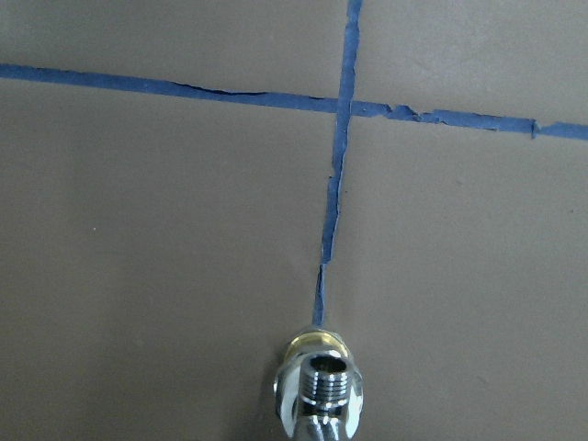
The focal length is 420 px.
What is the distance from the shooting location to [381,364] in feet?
0.902

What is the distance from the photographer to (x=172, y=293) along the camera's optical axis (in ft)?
0.925

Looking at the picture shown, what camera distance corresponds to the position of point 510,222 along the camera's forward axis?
27.8 centimetres

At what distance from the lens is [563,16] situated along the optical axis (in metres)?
0.285

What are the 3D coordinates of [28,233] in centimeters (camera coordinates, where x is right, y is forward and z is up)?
(-18.0, 28.7, -1.0)

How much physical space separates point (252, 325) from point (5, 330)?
166mm

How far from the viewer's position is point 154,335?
28.0 cm

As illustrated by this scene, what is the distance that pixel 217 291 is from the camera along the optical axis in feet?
0.922

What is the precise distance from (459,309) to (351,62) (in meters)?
0.179

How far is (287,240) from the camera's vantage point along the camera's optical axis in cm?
28.2

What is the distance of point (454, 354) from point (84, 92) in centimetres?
30.4

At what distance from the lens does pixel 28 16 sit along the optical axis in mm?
297

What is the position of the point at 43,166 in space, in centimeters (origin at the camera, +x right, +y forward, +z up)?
(-17.2, 29.0, 3.6)

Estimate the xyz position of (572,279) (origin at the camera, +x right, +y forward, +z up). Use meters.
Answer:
(0.180, 0.275, -0.039)

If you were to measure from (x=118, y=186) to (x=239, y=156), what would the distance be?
84mm

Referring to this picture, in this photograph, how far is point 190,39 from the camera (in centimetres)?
29.3

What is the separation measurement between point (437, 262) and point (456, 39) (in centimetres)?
15.1

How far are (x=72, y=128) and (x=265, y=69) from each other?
0.139 m
